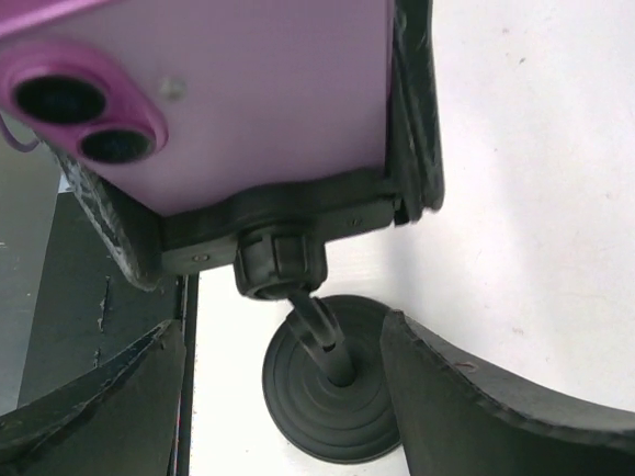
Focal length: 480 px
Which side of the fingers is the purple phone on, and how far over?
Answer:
Left by 0.015 m
